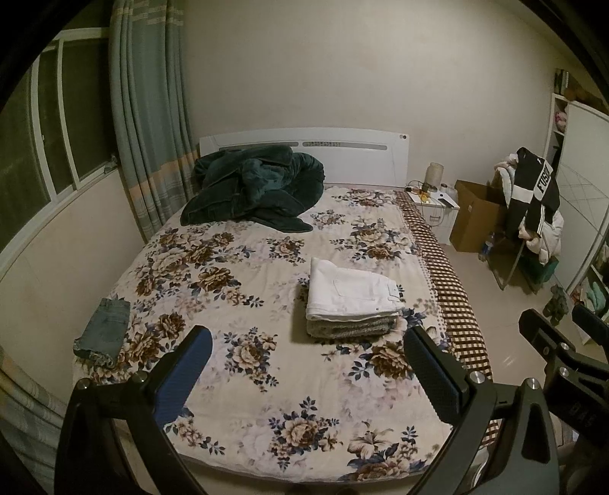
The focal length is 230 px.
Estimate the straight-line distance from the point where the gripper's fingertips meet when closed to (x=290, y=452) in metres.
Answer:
0.619

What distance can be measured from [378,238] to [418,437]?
0.980 metres

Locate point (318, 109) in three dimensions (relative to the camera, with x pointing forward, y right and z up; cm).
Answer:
(155.4, 10.6, 116.6)

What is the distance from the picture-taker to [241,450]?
47.7 cm

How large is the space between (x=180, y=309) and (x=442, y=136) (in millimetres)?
2193

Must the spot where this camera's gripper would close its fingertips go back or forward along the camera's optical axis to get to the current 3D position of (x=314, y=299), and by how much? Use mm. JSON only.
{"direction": "forward", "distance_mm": 568}

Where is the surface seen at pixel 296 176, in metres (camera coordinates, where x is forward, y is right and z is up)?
(1.558, -0.060, 0.572)

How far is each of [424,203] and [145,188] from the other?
6.719 feet

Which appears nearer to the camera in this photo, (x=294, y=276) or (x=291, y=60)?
(x=294, y=276)

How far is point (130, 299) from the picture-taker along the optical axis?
869mm

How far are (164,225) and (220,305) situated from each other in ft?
2.888

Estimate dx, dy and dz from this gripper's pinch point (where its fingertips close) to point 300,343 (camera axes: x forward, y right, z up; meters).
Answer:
(0.620, -0.016, -0.252)

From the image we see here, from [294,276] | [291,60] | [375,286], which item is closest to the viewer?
[375,286]

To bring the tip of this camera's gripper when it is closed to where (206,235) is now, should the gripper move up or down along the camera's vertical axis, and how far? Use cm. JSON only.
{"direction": "up", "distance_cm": 16.5}

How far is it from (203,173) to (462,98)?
7.613ft

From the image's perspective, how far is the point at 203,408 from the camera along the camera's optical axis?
564 millimetres

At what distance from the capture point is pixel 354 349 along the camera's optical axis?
2.366ft

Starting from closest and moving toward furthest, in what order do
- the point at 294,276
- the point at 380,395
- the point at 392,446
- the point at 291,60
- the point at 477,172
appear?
the point at 392,446 < the point at 380,395 < the point at 294,276 < the point at 291,60 < the point at 477,172

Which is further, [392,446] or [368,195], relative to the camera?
[368,195]

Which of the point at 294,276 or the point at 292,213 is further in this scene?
the point at 292,213

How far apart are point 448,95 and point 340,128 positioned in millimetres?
1019

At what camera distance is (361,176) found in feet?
5.869

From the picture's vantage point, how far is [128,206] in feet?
4.035

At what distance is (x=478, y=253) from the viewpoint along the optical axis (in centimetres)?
177.5

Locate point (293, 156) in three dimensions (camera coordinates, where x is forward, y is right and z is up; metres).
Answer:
(1.542, -0.083, 0.722)

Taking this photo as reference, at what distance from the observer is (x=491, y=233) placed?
158.3 cm

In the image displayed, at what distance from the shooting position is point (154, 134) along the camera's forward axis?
122.6cm
